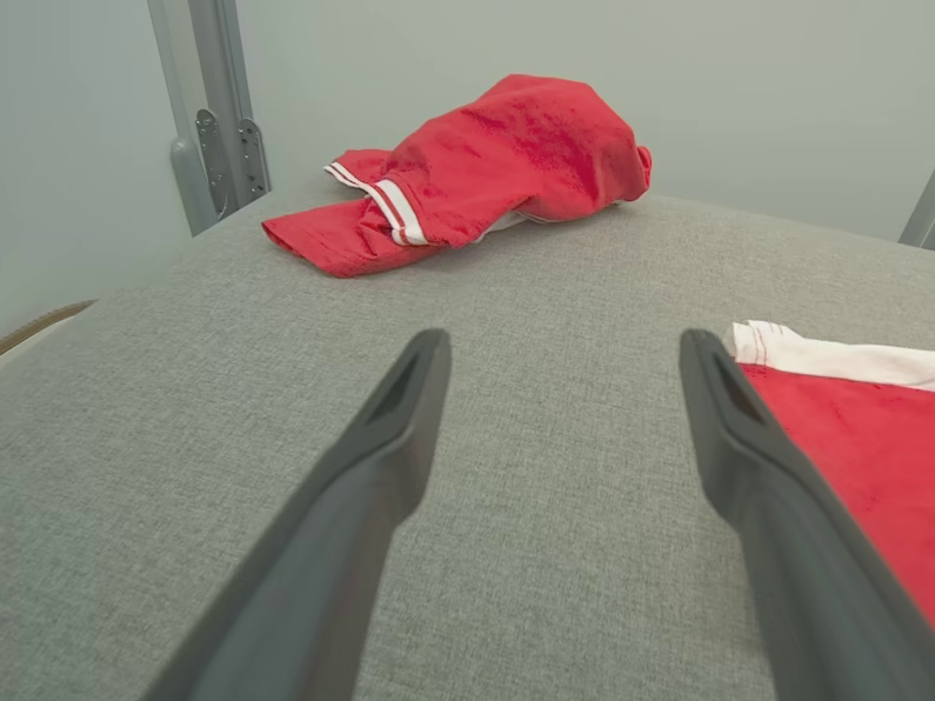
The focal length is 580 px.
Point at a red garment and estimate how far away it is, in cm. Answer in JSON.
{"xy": [533, 153], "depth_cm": 38.9}
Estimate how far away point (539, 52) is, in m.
0.729
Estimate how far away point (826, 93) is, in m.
0.687
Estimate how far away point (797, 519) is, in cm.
6.9
